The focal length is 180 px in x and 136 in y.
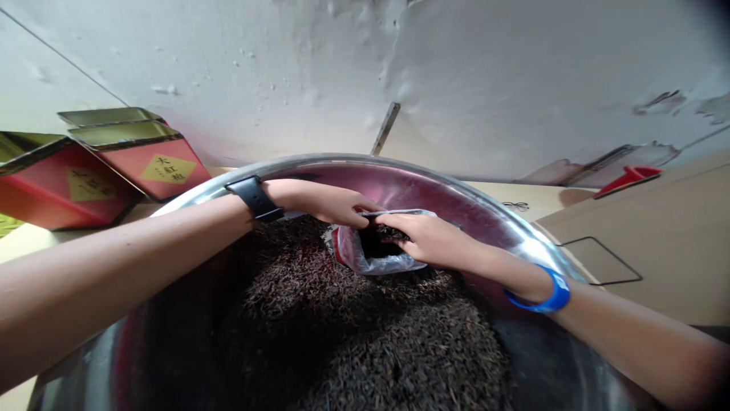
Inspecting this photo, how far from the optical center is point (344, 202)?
210 millimetres

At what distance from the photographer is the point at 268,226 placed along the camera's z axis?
1.205 ft

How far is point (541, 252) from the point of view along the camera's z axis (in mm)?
299

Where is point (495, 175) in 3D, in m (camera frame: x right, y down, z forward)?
(0.655, -0.185, 0.843)

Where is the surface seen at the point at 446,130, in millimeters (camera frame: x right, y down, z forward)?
(292, -321, 583)

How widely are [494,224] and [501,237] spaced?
0.109ft

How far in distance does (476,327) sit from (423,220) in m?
0.213

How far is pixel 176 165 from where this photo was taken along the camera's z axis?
38.6cm

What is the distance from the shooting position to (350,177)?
0.445 meters

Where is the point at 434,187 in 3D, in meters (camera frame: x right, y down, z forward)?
(0.188, -0.056, 0.430)

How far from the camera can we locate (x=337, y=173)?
0.420 m

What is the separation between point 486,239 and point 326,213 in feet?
1.217

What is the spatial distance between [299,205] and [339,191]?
0.180 ft

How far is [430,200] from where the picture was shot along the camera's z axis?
18.13 inches

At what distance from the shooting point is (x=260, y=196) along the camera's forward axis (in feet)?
0.518

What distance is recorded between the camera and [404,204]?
50.1 centimetres
